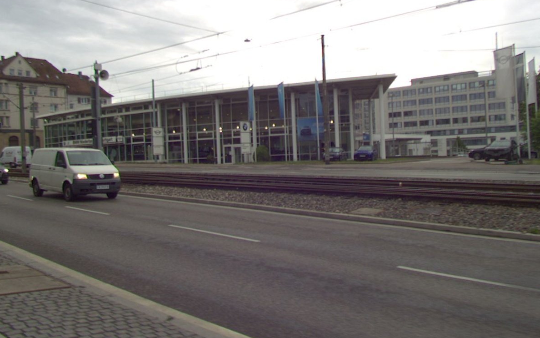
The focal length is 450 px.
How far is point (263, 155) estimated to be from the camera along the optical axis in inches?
2048

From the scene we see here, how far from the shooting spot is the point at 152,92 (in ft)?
194

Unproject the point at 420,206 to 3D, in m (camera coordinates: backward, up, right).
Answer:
(-12.61, -1.01, 4.19)

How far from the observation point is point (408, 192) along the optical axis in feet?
48.7

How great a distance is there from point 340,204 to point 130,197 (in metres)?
9.64

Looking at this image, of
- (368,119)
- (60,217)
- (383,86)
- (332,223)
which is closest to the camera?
(332,223)

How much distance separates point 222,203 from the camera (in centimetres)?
1539

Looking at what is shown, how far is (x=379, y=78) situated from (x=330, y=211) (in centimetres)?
3944

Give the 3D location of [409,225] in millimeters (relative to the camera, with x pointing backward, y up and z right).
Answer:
(-10888, -1310, 3351)

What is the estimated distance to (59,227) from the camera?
11219 millimetres

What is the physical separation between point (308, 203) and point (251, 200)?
2250 millimetres

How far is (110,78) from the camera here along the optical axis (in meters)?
22.4

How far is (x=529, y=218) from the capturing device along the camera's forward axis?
10213 millimetres

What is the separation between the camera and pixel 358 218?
11848mm

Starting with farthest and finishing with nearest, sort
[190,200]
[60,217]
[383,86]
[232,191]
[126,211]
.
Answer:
[383,86] → [232,191] → [190,200] → [126,211] → [60,217]

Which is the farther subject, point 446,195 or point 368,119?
point 368,119

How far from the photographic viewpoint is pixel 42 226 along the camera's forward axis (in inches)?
449

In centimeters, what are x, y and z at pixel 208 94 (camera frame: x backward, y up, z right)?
(-5689, 911, -771)

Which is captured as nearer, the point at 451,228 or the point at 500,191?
the point at 451,228

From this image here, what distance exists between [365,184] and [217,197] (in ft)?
20.3

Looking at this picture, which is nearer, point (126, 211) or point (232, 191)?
point (126, 211)

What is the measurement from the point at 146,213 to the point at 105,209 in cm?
207

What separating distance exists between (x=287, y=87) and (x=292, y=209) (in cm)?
4077
